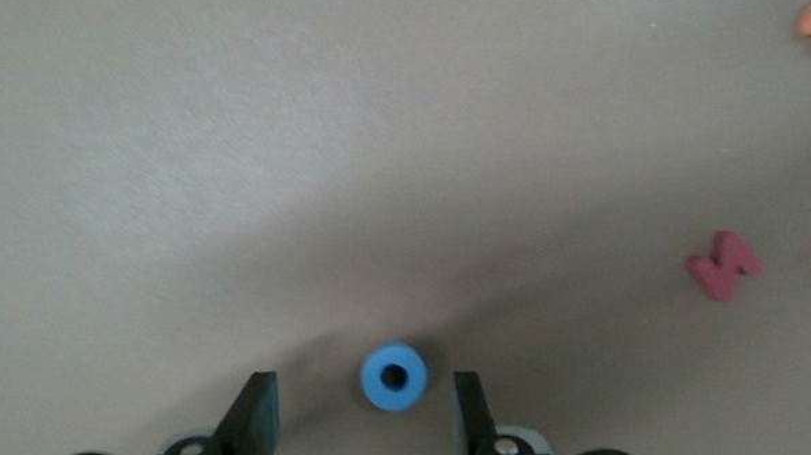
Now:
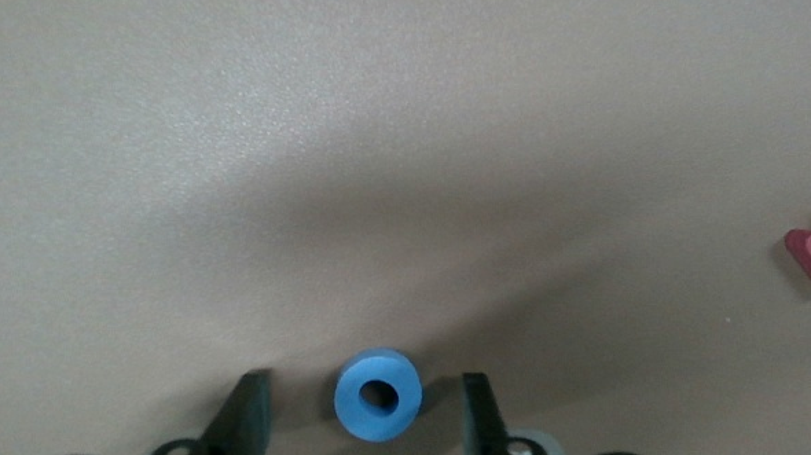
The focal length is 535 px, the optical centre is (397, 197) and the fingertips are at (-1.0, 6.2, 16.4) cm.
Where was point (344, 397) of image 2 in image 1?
[367, 377]
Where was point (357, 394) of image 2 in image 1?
[377, 375]
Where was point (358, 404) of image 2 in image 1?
[378, 382]
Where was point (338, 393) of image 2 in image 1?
[363, 374]
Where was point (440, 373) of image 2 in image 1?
[440, 360]
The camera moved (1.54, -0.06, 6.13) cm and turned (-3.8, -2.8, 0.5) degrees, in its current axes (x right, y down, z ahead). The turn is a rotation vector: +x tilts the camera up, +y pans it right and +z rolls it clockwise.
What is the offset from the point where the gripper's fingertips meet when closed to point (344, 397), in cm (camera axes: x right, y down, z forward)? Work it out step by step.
Match in image 1: (367, 377)
Lens distortion: small
With the camera's turn undone = (367, 377) rotated by (3.8, 2.8, -0.5) degrees = (395, 338)
Parallax in y = 338 − 397 = -59 px
Pixels from centre = 338 − 197 = 141 px
Depth = (focal length × move down − pixels from centre × move ahead) / parallax = (535 × (-0.06) − 141 × 6.13) / (-59) = (-32.1 − 864.33) / (-59) = -896.43 / (-59) = 15.2 cm
Right of the camera = (x − centre x) × depth / focal length = (344 − 397) × 15.2 / 535 = -1.5 cm
Down from the camera = (y − centre y) × depth / focal length = (397 − 197) × 15.2 / 535 = 5.7 cm
From the fingertips = (right, down, depth) − fingertips = (-1.5, 5.7, 15.2) − (-1.0, 6.2, 16.4) = (-0.5, -0.5, -1.2) cm
Would the fingertips close on that exact spot? yes
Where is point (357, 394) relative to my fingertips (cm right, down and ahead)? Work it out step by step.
Match in image 1: (377, 375)
Lens distortion: small
With the camera's turn undone = (377, 375) rotated by (3.8, 2.8, -0.5) degrees = (405, 336)
Parallax in y = 336 − 394 = -58 px
Pixels from centre = 336 − 197 = 139 px
Depth = (focal length × move down − pixels from centre × move ahead) / parallax = (535 × (-0.06) − 139 × 6.13) / (-58) = (-32.1 − 852.07) / (-58) = -884.17 / (-58) = 15.2 cm
Right of the camera = (x − centre x) × depth / focal length = (357 − 397) × 15.2 / 535 = -1.1 cm
Down from the camera = (y − centre y) × depth / focal length = (394 − 197) × 15.2 / 535 = 5.6 cm
From the fingertips = (right, down, depth) − fingertips = (-1.1, 5.6, 15.2) − (-1.0, 6.2, 16.4) = (-0.1, -0.6, -1.2) cm
Would the fingertips close on that exact spot? yes
